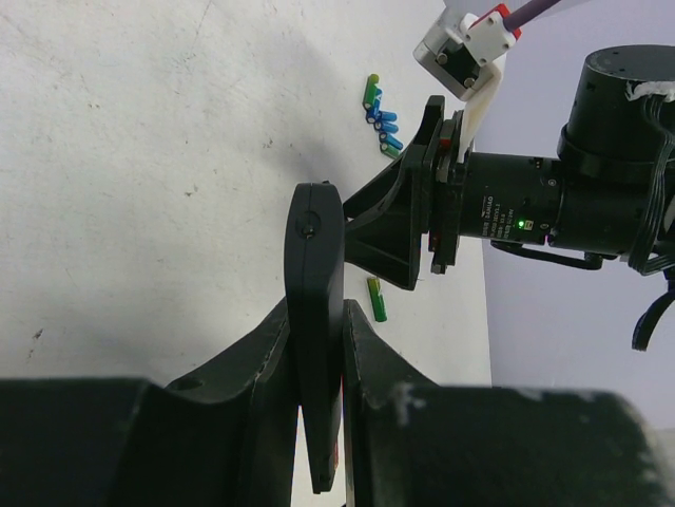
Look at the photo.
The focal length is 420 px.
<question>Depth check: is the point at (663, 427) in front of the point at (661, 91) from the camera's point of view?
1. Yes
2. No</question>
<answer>2.</answer>
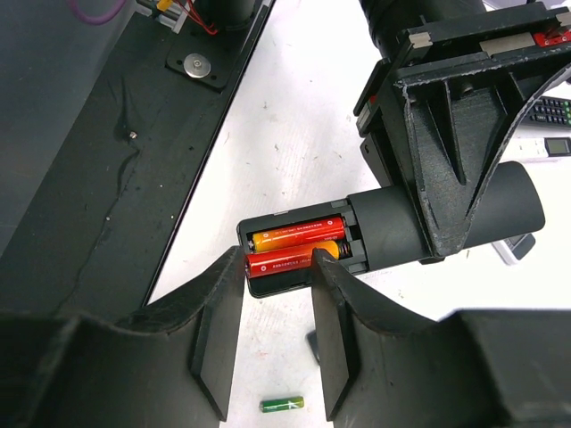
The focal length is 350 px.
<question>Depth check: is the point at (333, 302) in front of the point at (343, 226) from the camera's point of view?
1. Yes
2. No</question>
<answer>1.</answer>
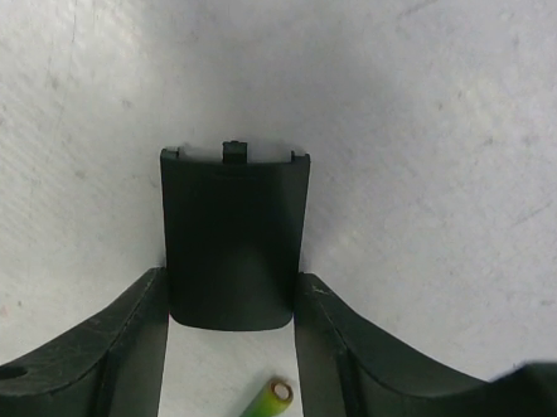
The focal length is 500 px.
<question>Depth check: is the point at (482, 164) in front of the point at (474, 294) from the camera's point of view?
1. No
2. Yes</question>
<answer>2.</answer>
